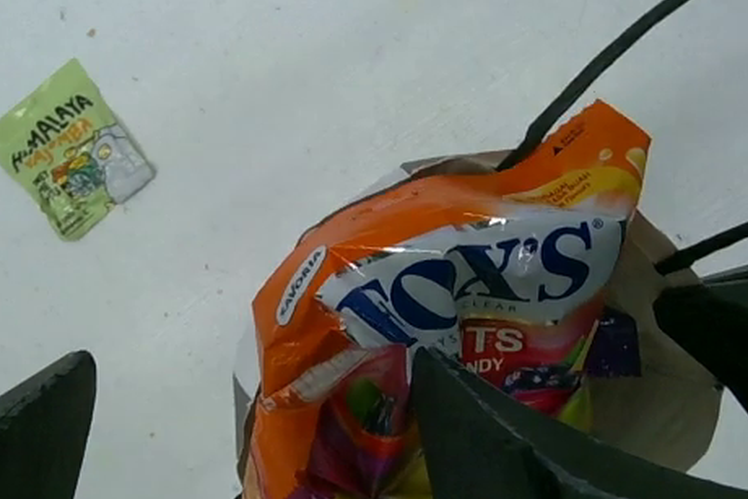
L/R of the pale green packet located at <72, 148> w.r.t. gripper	left
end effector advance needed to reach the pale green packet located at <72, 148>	26.4 centimeters
